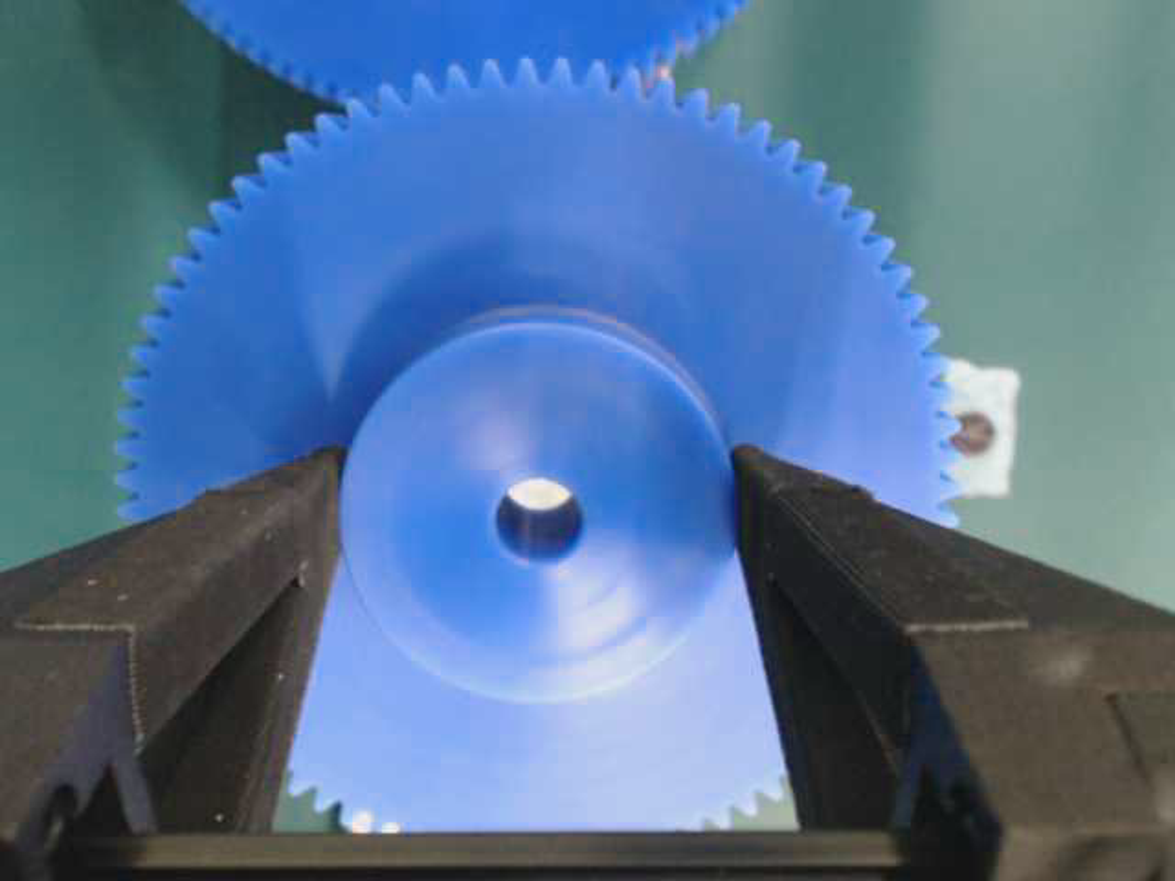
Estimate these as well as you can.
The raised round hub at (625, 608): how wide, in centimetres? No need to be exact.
Around 5 cm, I'd say.
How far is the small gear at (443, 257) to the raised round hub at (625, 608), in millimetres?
Looks like 56 mm.
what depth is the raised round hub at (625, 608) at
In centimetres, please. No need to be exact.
Close to 16 cm.
